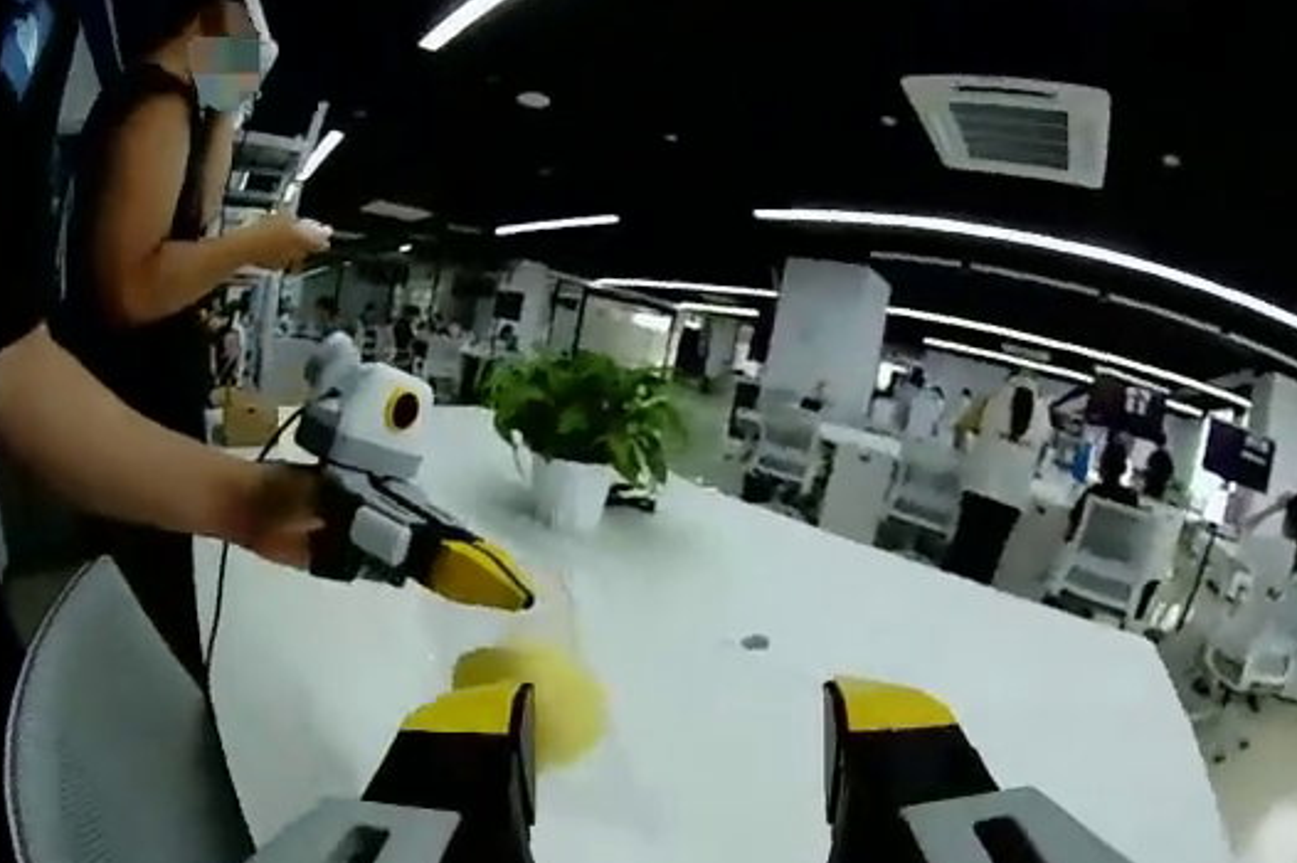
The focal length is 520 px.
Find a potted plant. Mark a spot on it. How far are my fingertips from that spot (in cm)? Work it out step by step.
Where the fingertips would meet: pixel (720, 668), depth ≈ 12.8 cm
Potted plant: pixel (593, 417), depth ≈ 85.5 cm
Ahead = object depth − fingertip depth = 85.5 − 12.8 = 72.7 cm
Right of the fingertips ≈ -14.9 cm
Down from the fingertips ≈ -11.8 cm
Straight-line distance = √(ahead² + right² + down²) = √(72.7² + (-14.9)² + (-11.8)²) = 75.1 cm
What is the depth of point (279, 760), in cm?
26.8
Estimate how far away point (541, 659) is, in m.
0.23
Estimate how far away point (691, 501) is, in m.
1.25
